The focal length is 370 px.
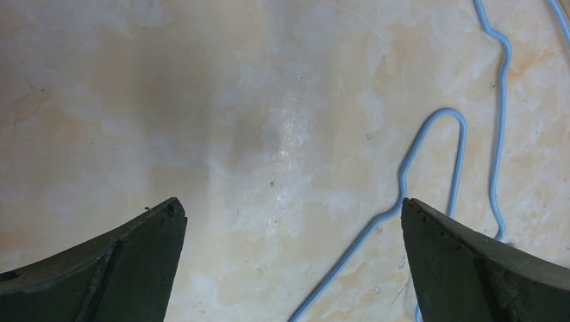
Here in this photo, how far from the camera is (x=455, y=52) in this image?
0.226 meters

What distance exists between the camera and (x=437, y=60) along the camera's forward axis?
22.2 centimetres

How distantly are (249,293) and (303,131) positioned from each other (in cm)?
9.8

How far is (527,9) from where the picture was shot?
23.9 centimetres

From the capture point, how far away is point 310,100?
197mm

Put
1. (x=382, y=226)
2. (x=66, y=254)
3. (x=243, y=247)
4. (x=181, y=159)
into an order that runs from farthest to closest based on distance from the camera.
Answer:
(x=382, y=226) > (x=243, y=247) > (x=181, y=159) > (x=66, y=254)

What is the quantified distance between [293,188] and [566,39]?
0.722 feet

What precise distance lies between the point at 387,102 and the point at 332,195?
0.206 ft

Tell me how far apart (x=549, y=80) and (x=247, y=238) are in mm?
244

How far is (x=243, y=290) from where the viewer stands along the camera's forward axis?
0.696ft

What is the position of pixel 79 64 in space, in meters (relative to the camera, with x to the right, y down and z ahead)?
(-0.084, -0.040, 0.153)

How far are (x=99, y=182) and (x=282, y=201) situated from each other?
3.59 inches

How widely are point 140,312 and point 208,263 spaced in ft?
0.307

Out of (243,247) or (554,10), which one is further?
(554,10)

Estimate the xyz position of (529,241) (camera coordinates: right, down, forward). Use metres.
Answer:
(0.207, 0.068, 0.308)

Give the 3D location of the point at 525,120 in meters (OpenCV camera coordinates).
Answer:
(0.176, -0.029, 0.267)

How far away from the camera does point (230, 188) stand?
19.3 cm

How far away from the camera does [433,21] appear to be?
0.699ft

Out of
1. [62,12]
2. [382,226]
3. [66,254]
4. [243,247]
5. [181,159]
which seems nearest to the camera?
[66,254]

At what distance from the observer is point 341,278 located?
0.780ft

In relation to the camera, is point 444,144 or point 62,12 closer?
point 62,12

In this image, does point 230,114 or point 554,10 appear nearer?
point 230,114

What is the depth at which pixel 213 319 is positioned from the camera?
0.687 ft
